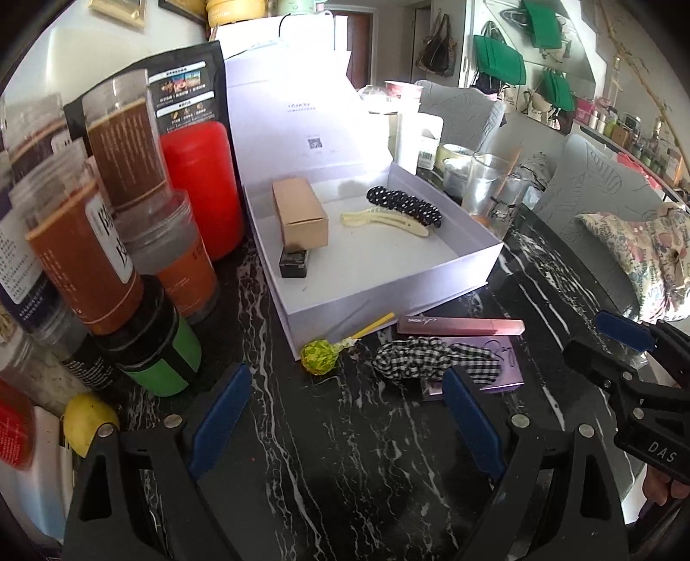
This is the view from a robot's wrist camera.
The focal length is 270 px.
Operator: Shifting my gaze from the green lollipop to the red canister in this shot, do my eyes move left or right?
Robot: left
Operator: If you listed the objects in the order a Hebrew reader scans a line, which comes last, the red canister or the green lollipop?
Robot: the red canister
Operator: Turn the image upside down: which of the checked scrunchie or the black dotted hair clip at <405, 206> would now appear lower?
Robot: the black dotted hair clip
